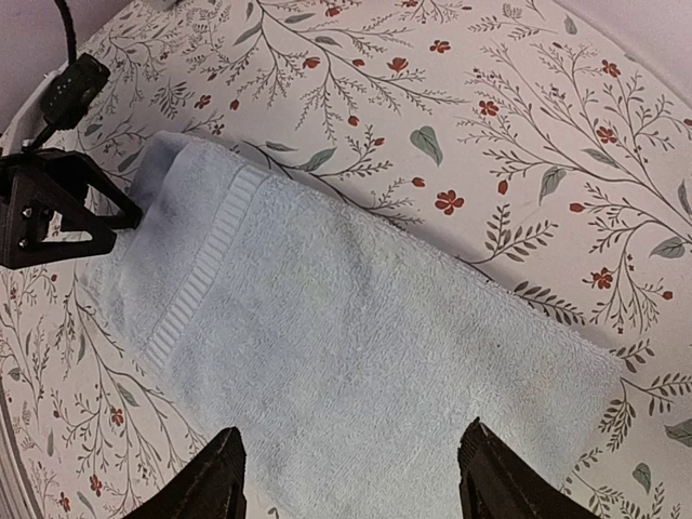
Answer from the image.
Distance from the surface at [305, 195] to the surface at [261, 130]?
A. 14.5 centimetres B. 23.3 centimetres C. 5.6 centimetres D. 9.0 centimetres
=> D
Distance from the surface at [579, 346] to the surface at [613, 372]?
A. 1.5 centimetres B. 2.9 centimetres
=> B
Distance from the surface at [483, 21] to the surface at [58, 473]?
A. 124.0 centimetres B. 55.6 centimetres C. 83.0 centimetres D. 37.2 centimetres
=> B
Determine whether the surface at [483, 21] is located at a distance greater than 48 centimetres from the camera.
A. No B. Yes
=> A
Tell me the distance from the viewpoint to the surface at [261, 130].
A. 26.9 centimetres B. 13.1 centimetres
=> A
